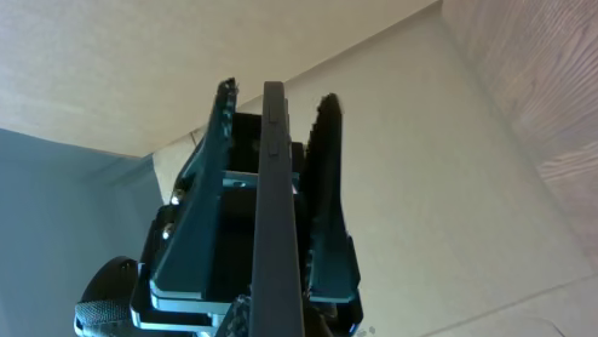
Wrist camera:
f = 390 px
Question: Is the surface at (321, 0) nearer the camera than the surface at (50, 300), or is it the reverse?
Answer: surface at (321, 0)

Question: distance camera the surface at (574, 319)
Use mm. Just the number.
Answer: 740

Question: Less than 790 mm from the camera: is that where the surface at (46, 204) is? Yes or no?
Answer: no

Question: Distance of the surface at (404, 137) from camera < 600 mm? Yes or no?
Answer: no

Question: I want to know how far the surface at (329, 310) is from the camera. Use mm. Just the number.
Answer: 172

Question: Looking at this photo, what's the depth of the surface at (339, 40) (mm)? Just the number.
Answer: 808

